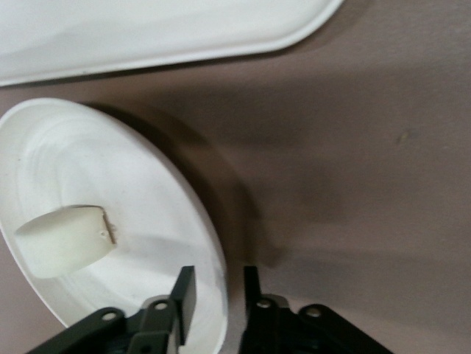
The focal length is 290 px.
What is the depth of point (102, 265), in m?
0.23
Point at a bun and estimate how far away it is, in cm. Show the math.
Position in the image: (66, 240)
Edges: (53, 212), (77, 270)
Apparent span = √((77 − 53)² + (270 − 212)²) = 63 px
Actual span ≈ 4.1 cm
Depth = focal length × actual span ÷ apparent span = 290 × 4.1 ÷ 63 = 18.9 cm
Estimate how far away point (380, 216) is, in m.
0.12
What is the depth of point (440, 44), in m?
0.10
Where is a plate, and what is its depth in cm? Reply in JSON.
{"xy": [87, 163], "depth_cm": 18.7}
